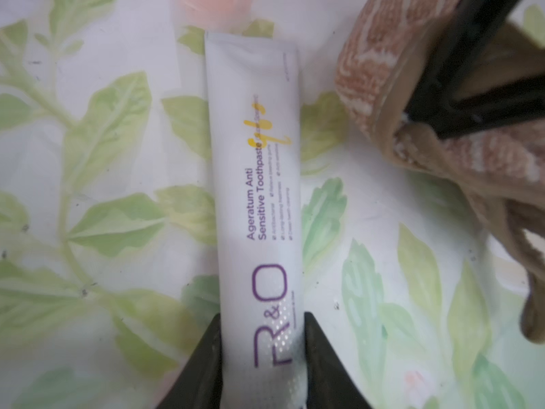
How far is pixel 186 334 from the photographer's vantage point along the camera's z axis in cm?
9.0

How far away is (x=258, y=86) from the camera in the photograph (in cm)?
10.4

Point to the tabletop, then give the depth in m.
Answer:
(17,198), 0.088 m

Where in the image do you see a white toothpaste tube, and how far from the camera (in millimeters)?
(257, 198), 92 millimeters

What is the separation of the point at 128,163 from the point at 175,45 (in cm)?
5.9

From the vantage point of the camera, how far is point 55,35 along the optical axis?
0.329 ft

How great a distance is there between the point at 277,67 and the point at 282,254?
0.082 metres

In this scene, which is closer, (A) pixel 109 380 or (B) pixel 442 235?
(A) pixel 109 380

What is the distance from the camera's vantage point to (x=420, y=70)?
0.217 feet

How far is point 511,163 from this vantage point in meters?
0.069

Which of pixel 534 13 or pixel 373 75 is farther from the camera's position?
pixel 534 13

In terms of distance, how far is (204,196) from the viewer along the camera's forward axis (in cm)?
10.0

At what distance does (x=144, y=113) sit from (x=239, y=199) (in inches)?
2.31

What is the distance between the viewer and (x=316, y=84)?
11.9 centimetres

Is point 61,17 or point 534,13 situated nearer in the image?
point 61,17

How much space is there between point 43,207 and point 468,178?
0.510 ft

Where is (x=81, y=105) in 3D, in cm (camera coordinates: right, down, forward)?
(-8.4, -4.1, 9.8)

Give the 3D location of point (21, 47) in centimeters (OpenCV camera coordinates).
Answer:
(-11.0, -6.5, 9.7)

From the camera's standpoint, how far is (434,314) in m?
0.114
